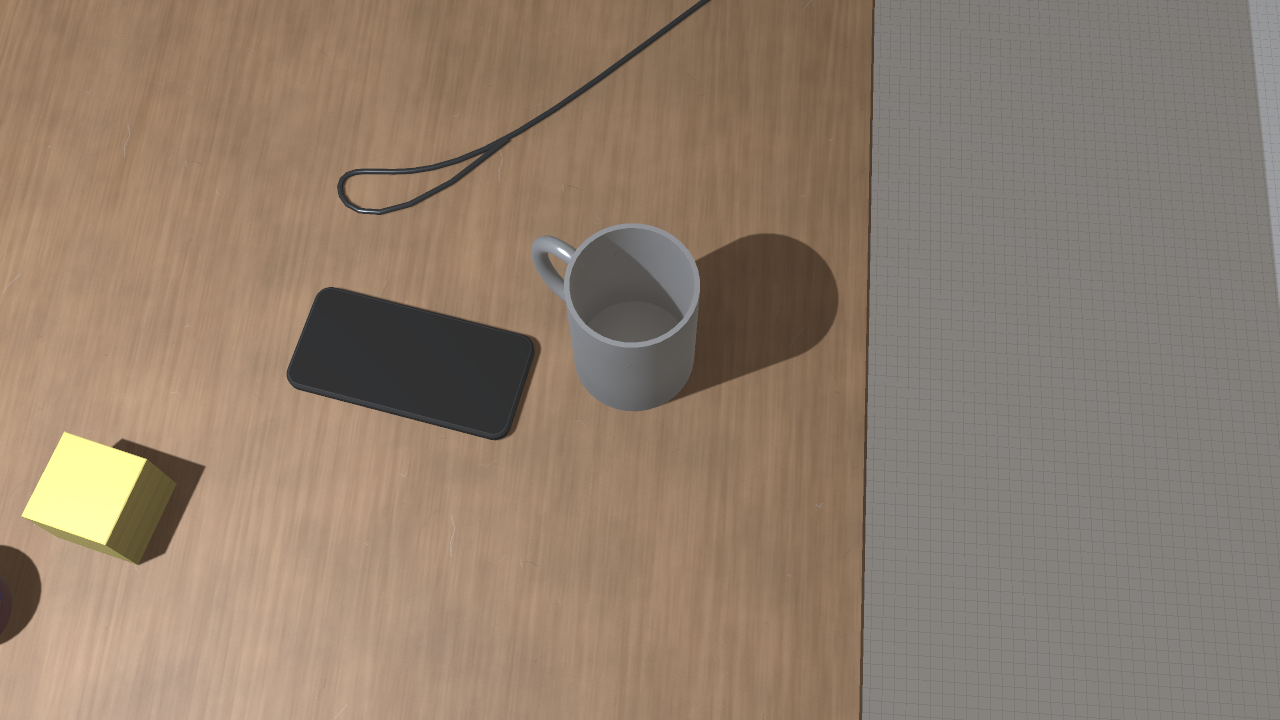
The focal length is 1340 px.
Q: Where along the depth axis is the mug near (627, 305), counting from the camera in cm?
A: roughly 84.7 cm
Q: Please tell me the depth of the phone near (411, 363) as seen from the camera. (in cm)
A: roughly 82.9 cm
Q: Is the block near (100, 498) less than 150 cm out from the lens?
A: yes
Q: Okay, the point at (206, 608) versus the point at (950, 37): which one's closer to the camera?
A: the point at (206, 608)
Q: How much distance separates the camera from the point at (378, 322) in cm?
A: roughly 83.9 cm
Q: The point at (407, 325) — depth in cm?
A: roughly 83.8 cm
